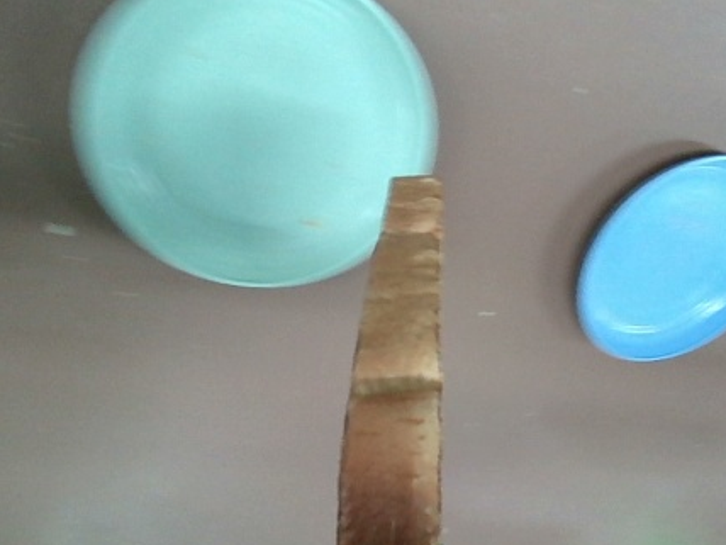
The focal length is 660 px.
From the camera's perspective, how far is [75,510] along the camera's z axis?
1.847ft

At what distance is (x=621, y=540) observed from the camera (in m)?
0.794

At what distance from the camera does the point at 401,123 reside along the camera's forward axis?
441mm

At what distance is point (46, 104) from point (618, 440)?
1.975ft

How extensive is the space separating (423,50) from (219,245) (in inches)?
7.19

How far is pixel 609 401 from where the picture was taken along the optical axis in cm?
64.3

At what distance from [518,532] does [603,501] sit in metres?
0.109

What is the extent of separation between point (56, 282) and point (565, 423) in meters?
0.472

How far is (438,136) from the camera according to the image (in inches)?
18.03

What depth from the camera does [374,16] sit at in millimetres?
398

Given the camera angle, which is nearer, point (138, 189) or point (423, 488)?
point (423, 488)

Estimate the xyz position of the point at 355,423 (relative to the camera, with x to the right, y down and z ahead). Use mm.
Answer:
(-1, 29, 124)

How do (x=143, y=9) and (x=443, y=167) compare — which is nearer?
(x=143, y=9)

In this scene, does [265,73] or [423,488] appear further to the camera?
[265,73]

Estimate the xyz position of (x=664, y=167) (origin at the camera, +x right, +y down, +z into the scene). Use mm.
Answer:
(240, -85, 510)

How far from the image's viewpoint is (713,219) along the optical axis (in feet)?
1.780

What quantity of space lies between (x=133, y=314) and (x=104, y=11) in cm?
19.8

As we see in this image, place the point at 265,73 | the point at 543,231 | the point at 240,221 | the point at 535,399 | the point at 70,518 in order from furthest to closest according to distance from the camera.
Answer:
the point at 535,399 > the point at 70,518 > the point at 543,231 > the point at 240,221 > the point at 265,73

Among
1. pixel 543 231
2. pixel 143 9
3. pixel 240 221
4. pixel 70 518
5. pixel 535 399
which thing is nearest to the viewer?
pixel 143 9

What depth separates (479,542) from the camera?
0.720 metres

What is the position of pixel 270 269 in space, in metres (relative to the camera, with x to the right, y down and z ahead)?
(-0.063, -0.002, 0.468)

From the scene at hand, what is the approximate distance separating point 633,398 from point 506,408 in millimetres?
147

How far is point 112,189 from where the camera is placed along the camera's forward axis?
16.08 inches
